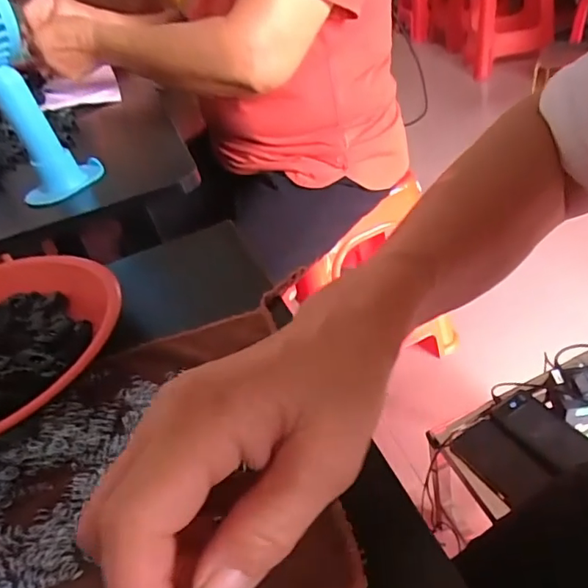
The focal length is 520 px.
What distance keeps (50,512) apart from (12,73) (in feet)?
1.46

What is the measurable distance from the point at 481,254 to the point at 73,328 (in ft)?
0.88

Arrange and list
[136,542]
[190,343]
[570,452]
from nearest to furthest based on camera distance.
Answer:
[136,542], [190,343], [570,452]

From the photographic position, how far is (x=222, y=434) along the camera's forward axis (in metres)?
0.16

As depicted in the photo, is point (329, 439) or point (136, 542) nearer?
point (136, 542)

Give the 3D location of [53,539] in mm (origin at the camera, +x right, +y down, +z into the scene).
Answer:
(-112, 117, 252)

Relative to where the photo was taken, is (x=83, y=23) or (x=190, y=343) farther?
(x=83, y=23)

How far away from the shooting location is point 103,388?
32.5cm

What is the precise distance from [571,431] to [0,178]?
0.80m

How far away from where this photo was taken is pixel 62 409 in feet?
1.01

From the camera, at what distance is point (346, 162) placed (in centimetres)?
89.7

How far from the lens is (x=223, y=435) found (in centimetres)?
15.6

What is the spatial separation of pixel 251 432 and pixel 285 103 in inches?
30.49

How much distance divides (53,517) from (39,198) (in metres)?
0.42

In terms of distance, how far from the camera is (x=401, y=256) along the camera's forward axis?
9.07 inches

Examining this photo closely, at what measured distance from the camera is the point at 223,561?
15.7cm

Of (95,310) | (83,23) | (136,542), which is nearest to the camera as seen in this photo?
(136,542)

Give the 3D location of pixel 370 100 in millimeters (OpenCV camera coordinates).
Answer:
(136, -320, 906)

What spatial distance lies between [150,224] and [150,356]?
0.29m

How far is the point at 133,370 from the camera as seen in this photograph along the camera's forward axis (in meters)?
0.34

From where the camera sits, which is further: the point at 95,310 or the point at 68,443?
the point at 95,310

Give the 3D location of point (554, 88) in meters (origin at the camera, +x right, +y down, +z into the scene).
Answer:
(0.150, -0.116, 0.291)

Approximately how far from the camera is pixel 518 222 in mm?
293
